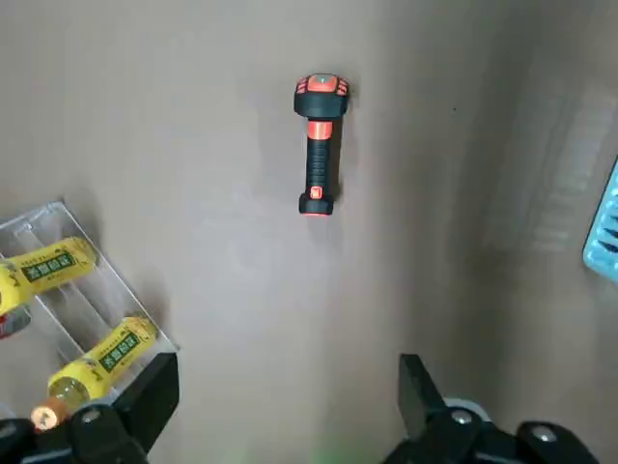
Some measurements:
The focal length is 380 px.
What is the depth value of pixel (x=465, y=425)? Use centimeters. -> Roughly 9.0 centimeters.
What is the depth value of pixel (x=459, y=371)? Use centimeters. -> Roughly 61.8 centimeters.
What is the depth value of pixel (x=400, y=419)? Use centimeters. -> Roughly 64.2 centimeters.
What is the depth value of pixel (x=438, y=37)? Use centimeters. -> Roughly 51.5 centimeters.
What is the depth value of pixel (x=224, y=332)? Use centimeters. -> Roughly 62.2 centimeters.
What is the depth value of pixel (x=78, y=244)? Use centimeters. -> Roughly 57.0 centimeters.
